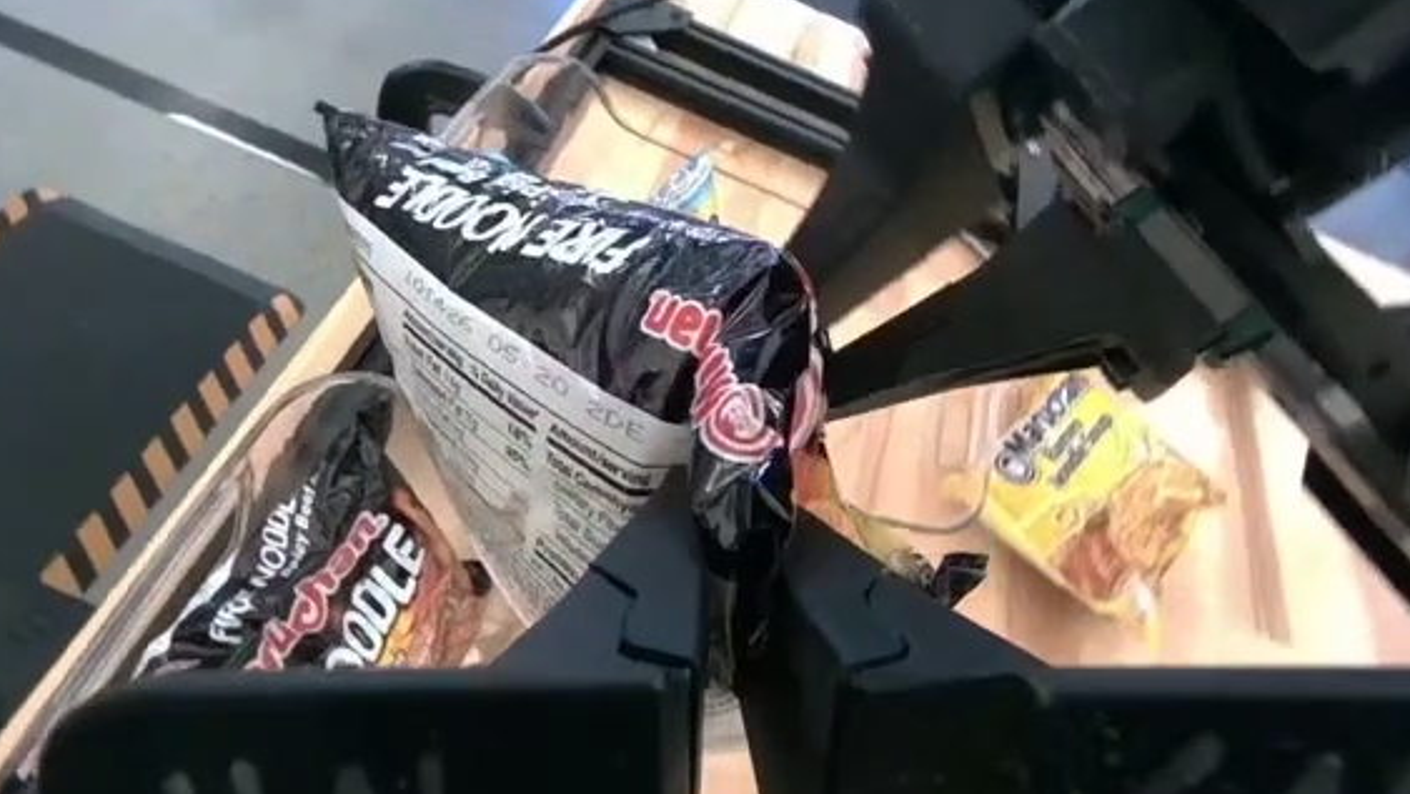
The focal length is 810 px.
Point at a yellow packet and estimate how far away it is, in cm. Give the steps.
Position in the image: (1093, 494)
Endpoints: (1009, 427), (1176, 555)
Apparent size = √((1176 - 1009)² + (555 - 427)²) = 210 px
Physical size ≈ 10.2 cm
Depth = focal length · physical size / apparent size = 810 · 10.2 / 210 = 39.3 cm
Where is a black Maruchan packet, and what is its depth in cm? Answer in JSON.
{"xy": [597, 324], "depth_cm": 11.0}
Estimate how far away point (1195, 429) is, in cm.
51.6
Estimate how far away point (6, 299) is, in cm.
114.8
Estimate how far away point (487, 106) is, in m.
0.387
